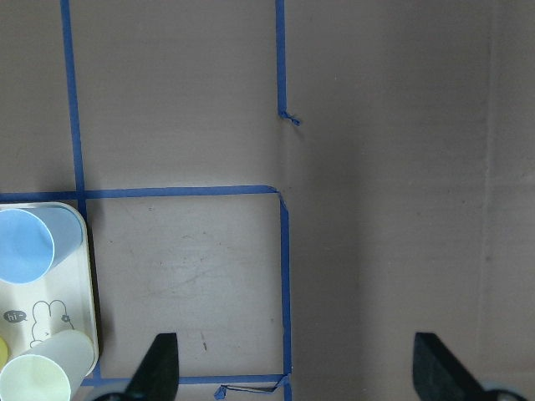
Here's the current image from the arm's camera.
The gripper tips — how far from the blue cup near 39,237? Estimated at 41.1cm.
